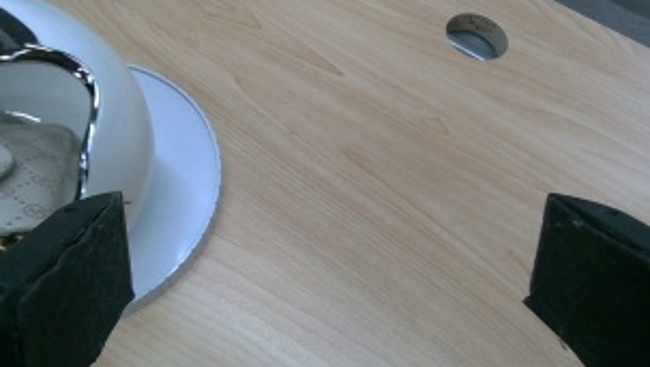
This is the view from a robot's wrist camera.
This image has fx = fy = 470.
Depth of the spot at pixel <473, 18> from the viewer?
0.384 metres
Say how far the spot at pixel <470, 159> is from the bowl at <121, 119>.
0.225 metres
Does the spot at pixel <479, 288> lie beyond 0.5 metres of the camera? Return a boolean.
false
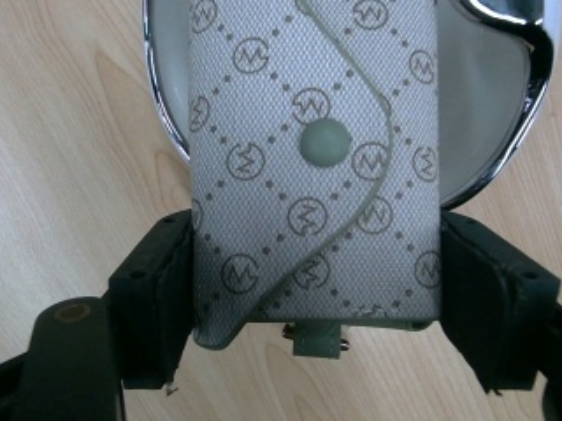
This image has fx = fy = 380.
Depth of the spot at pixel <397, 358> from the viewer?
0.237 metres
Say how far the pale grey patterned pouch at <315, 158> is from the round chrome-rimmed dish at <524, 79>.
0.075 metres
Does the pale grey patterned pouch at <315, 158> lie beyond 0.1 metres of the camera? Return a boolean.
false
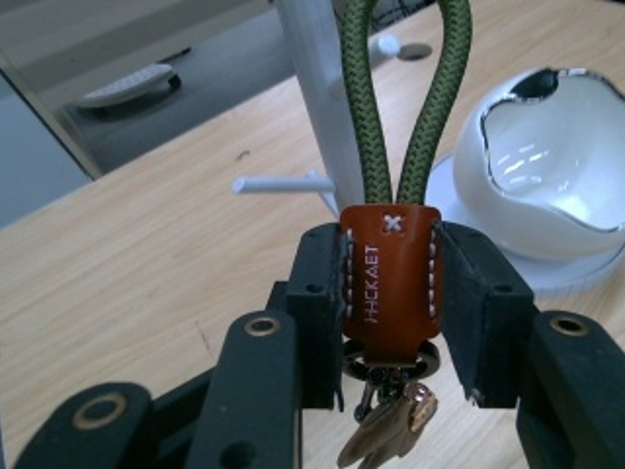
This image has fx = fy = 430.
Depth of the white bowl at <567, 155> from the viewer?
0.305 metres
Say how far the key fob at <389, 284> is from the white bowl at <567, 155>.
0.279 metres
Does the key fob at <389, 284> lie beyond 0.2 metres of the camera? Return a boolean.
false
